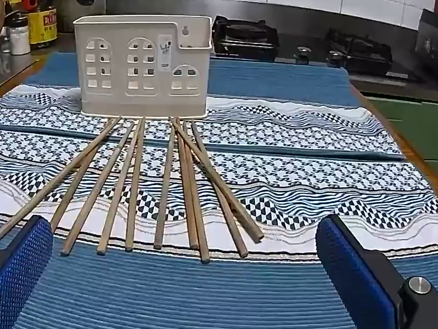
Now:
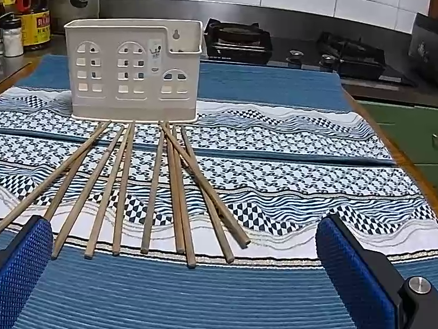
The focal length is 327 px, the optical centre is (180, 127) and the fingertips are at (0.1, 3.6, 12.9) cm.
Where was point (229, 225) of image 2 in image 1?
[242, 220]
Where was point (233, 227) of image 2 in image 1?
[246, 222]
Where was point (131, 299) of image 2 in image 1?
[145, 295]
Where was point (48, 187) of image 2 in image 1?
[59, 183]
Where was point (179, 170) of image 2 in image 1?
[190, 165]
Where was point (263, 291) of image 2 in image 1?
[277, 285]
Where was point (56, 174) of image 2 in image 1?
[67, 171]
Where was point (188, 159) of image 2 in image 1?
[200, 154]
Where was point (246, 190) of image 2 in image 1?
[258, 185]
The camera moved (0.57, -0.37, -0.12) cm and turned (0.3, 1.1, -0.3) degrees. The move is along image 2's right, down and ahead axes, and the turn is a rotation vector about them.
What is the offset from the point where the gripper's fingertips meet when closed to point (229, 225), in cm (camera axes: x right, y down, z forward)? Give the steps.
In image 1: (242, 220)
Lens distortion: small
With the camera's turn undone = (242, 220) rotated by (-0.3, -1.1, 0.3) degrees = (235, 222)
Shift in x = 235 - 229 = 6 px, too small to triangulate
Estimated depth ≈ 30.7 cm
Right of the camera ≈ 4.8 cm
Down from the camera ≈ 9.6 cm
From the fingertips = (right, down, depth) - fingertips = (4.8, 9.6, 30.7) - (0.1, 3.6, 12.9) = (4.7, 6.0, 17.8) cm
Would closing now pinch that exact spot? no
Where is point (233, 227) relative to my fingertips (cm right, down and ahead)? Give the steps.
In image 1: (246, 222)
Lens distortion: small
With the camera's turn undone = (246, 222) rotated by (-0.3, -1.1, 0.3) degrees = (239, 224)
Shift in x = 239 - 233 = 6 px, too small to triangulate
Estimated depth ≈ 29.4 cm
Right of the camera ≈ 4.9 cm
Down from the camera ≈ 9.5 cm
From the fingertips = (right, down, depth) - fingertips = (4.9, 9.5, 29.4) - (0.1, 3.6, 12.9) = (4.8, 5.9, 16.5) cm
Would closing now pinch that exact spot? no
